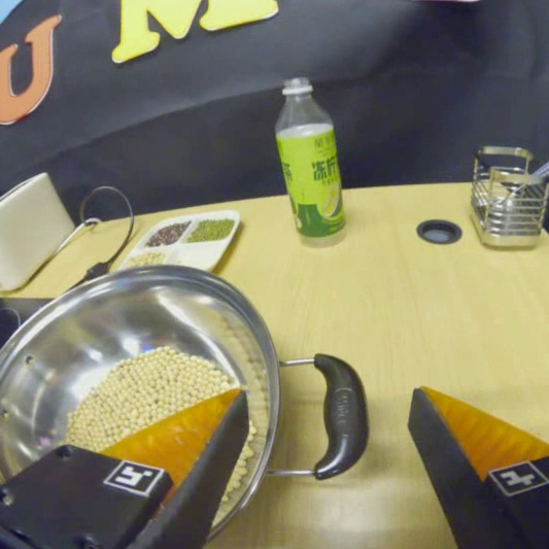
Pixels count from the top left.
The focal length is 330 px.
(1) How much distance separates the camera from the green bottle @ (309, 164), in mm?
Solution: 323 millimeters
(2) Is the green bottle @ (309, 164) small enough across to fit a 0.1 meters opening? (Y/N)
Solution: Y
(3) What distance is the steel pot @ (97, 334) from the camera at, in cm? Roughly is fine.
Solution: 26 centimeters
